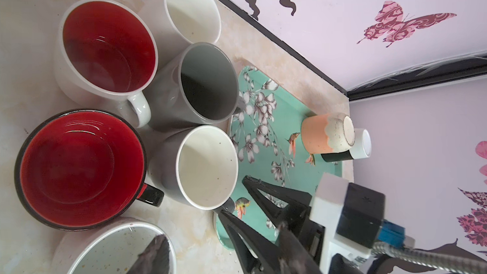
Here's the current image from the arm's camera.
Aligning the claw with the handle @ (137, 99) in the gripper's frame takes 8.3 cm to the left and 1.3 cm up.
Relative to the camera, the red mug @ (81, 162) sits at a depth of 23.6 cm.
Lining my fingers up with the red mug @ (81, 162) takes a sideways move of 15.2 cm to the left.
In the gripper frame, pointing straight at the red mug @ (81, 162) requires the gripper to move down.
